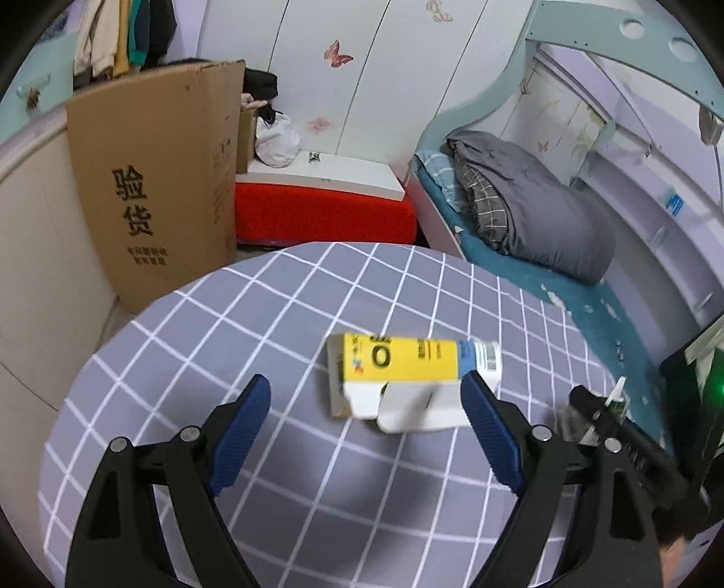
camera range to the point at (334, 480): 0.12 m
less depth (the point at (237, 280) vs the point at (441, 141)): the point at (237, 280)
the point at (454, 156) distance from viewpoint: 1.08 m
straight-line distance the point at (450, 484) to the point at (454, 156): 1.27 m
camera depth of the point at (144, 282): 0.70 m
